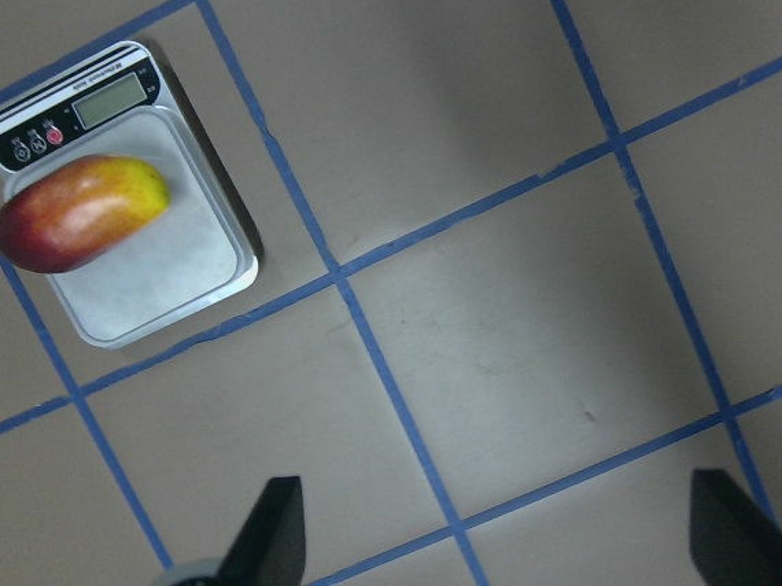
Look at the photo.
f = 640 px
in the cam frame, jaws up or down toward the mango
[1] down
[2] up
2
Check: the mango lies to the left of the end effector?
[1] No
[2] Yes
2
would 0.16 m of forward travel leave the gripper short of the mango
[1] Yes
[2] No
1
